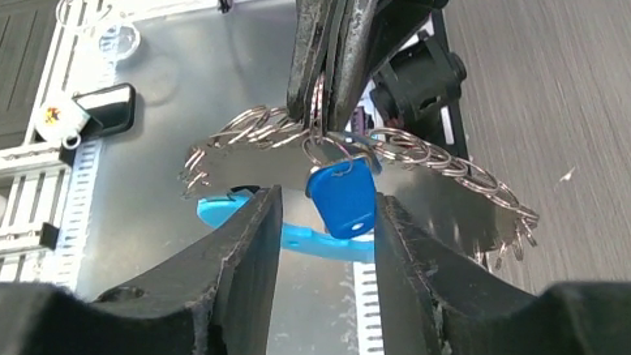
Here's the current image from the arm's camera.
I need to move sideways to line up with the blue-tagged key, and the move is 0.005 m right.
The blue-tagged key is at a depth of 0.154 m.
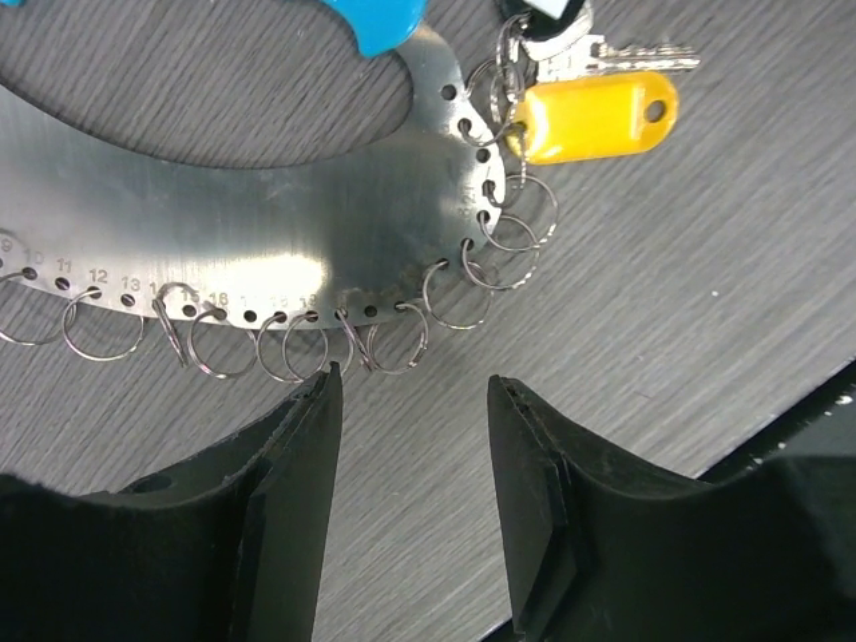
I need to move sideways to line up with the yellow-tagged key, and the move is 0.056 m right.
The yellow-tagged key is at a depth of 0.144 m.
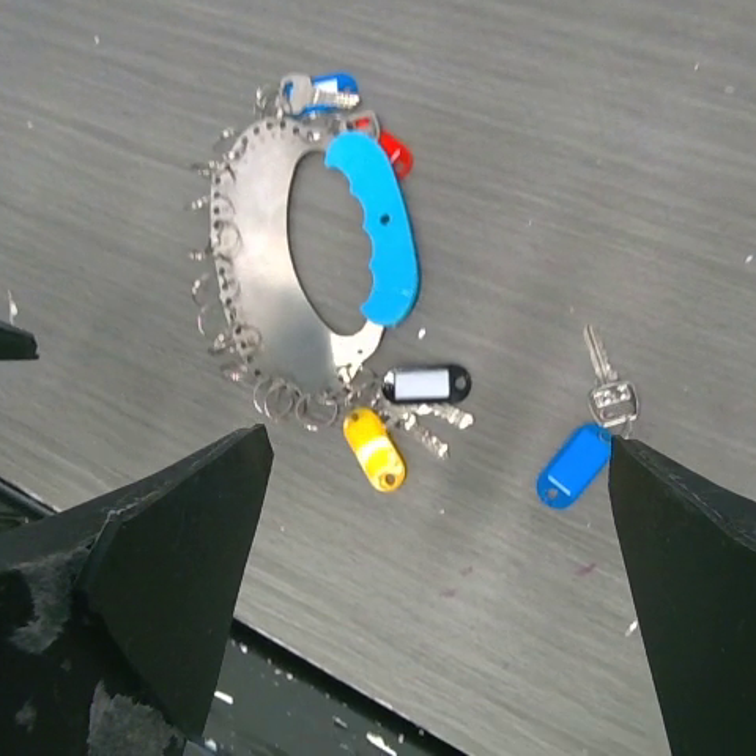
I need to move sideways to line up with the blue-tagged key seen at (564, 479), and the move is 0.062 m right.
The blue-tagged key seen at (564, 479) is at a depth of 0.314 m.
